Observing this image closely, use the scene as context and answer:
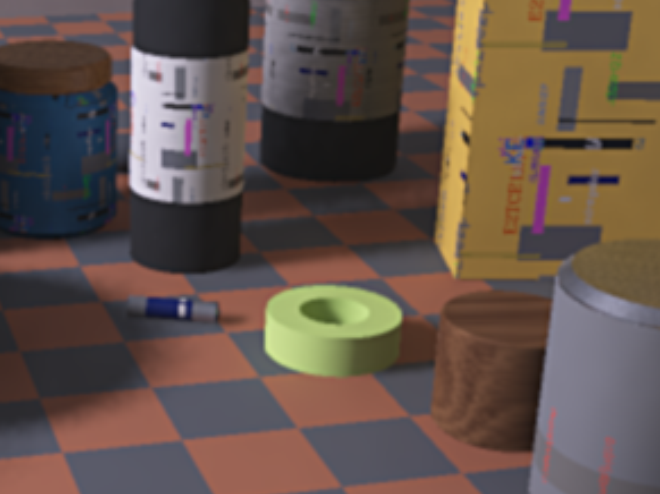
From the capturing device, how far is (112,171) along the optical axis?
820 millimetres

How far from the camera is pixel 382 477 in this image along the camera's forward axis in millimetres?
586

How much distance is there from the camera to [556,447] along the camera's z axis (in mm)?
508

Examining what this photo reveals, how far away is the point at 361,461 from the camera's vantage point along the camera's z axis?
597 mm

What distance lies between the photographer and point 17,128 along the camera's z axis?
2.565 ft

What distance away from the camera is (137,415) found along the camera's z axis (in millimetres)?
619

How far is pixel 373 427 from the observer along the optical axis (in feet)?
2.053
